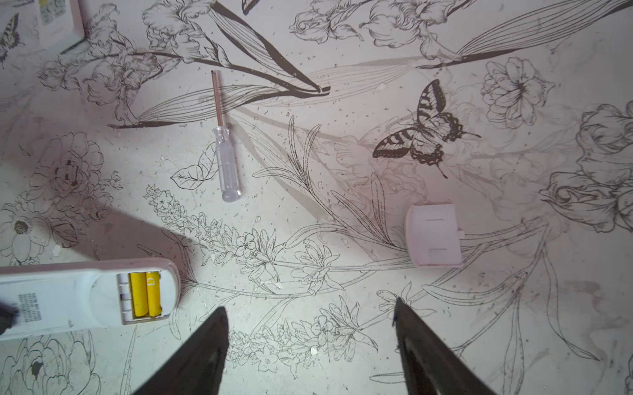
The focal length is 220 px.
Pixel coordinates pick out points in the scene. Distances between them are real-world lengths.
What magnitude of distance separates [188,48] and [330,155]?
221mm

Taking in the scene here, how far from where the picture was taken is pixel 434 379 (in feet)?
0.221

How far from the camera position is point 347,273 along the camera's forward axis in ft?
0.653

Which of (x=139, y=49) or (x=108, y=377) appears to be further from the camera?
(x=139, y=49)

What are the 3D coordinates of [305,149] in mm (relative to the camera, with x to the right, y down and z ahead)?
(-6, -41, 225)

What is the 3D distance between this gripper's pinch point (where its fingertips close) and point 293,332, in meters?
0.125

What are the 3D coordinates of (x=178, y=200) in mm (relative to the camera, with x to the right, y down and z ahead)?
(-143, 9, 241)

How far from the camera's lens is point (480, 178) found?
193 mm

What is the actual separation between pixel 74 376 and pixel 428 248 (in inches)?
14.55

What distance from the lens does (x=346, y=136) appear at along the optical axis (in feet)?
0.722

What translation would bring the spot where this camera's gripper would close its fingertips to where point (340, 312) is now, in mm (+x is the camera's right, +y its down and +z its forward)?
(27, 48, 101)

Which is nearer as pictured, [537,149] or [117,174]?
[537,149]

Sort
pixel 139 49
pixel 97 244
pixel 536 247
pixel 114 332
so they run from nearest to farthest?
pixel 536 247 → pixel 114 332 → pixel 97 244 → pixel 139 49

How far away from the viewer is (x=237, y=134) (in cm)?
24.2

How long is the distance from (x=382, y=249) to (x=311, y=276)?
67mm

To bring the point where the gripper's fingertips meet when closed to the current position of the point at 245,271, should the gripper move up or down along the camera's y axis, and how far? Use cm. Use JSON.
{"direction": "down", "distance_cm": 2.1}

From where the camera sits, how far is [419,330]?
0.251 feet

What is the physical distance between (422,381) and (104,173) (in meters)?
0.350

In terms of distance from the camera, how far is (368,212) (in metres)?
0.204

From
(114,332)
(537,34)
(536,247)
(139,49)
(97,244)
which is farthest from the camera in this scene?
(139,49)

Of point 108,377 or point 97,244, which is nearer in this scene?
point 108,377

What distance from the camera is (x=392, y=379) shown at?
0.180 m

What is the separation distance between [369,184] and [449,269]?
93 millimetres

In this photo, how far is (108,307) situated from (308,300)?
16.7 cm

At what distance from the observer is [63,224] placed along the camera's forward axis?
26.2 cm

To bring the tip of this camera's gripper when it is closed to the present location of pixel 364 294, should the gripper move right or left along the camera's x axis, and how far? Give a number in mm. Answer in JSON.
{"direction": "right", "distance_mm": 48}

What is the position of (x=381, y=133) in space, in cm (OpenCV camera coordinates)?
(6.8, -5.3, 21.4)
